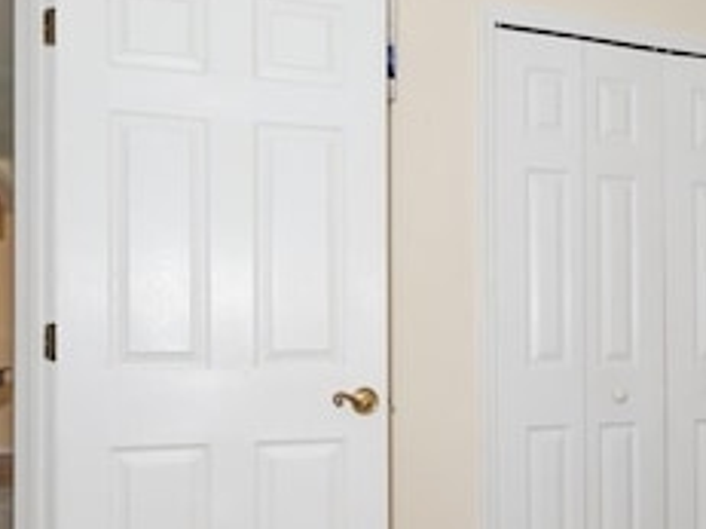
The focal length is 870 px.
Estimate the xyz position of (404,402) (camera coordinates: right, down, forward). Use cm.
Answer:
(17, 42, 269)

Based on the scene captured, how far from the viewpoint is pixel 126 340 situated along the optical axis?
236 centimetres

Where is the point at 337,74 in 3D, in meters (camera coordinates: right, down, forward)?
(-0.02, -0.50, 2.48)

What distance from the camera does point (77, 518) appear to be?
2.29m

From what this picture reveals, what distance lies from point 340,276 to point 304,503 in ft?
2.01

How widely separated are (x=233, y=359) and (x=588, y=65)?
149cm

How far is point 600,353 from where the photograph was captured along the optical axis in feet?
9.14

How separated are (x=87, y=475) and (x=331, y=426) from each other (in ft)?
1.93

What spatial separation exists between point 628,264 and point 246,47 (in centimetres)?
135

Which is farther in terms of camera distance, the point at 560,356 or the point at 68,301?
the point at 560,356

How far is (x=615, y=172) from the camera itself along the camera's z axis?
2.84m

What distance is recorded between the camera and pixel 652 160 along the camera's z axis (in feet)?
9.42

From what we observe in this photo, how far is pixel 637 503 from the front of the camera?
9.09ft

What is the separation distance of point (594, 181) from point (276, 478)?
1.38 m

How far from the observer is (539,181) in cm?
280

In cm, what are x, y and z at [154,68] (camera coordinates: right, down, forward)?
(-46, -48, 242)

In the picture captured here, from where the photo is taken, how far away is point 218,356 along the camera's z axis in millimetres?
2379

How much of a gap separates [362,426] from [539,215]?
92cm

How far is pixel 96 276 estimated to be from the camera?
2355mm

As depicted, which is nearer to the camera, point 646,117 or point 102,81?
point 102,81
